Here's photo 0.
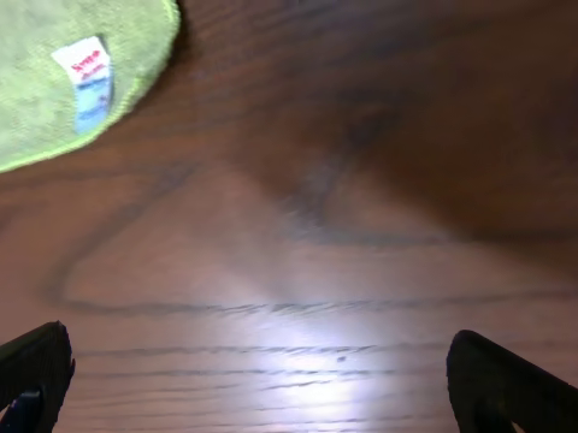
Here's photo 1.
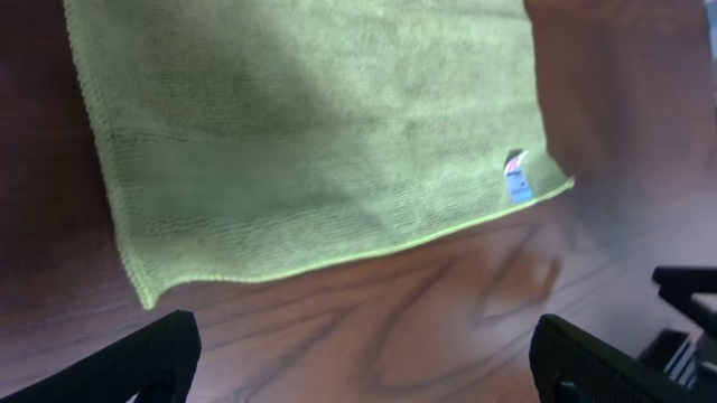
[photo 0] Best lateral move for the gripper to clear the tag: right.
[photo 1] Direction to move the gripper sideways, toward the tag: right.
